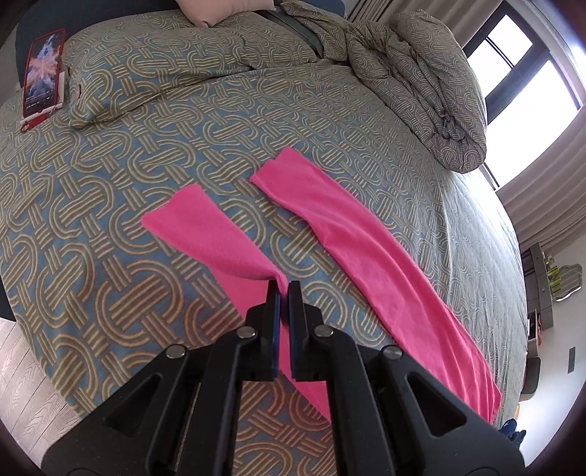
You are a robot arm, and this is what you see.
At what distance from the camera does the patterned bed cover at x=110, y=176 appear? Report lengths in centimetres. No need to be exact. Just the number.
20
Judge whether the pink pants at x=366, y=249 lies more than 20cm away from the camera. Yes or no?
yes
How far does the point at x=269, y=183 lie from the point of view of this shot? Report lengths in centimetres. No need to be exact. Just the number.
28
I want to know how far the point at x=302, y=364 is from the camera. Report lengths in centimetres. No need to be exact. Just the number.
6
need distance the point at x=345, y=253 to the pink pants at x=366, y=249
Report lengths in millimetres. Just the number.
37
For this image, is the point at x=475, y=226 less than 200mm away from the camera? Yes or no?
no
